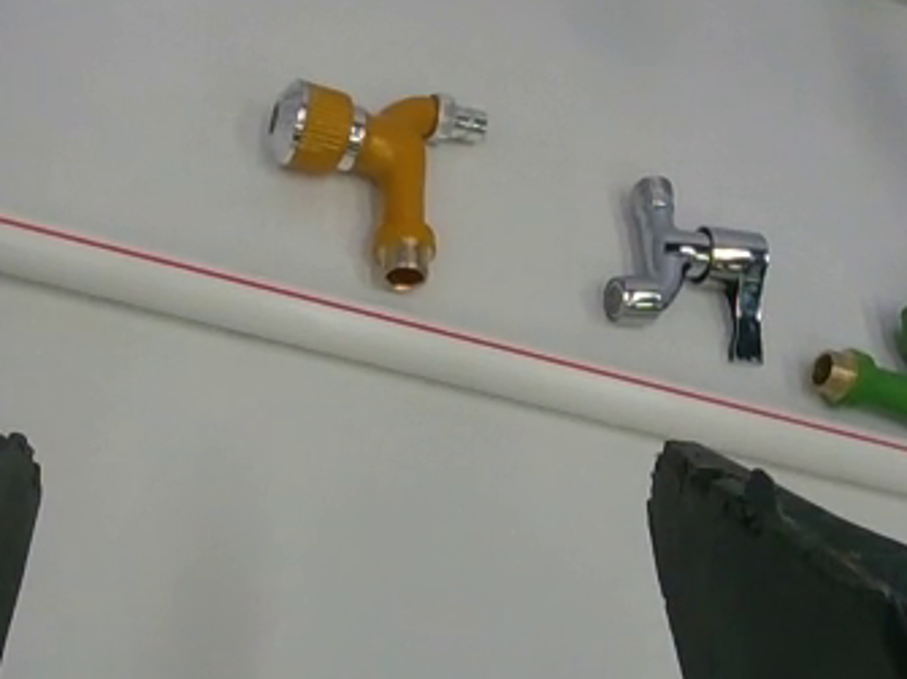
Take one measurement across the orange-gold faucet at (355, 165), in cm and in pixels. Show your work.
Real size ≈ 7.1 cm
Edge pixels: (270, 131), (423, 193)
Size in the image = √((423 − 270)² + (193 − 131)²) = 165 px
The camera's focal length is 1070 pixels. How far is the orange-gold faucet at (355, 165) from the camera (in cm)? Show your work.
Depth = focal length × real size ÷ size in the image = 1070 × 7.1 ÷ 165 = 46.0 cm
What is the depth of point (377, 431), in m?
0.418
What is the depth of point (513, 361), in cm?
44.5
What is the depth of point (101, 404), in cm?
39.3
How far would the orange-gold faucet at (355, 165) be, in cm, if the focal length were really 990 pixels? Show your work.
Depth = focal length × real size ÷ size in the image = 990 × 7.1 ÷ 165 = 42.6 cm
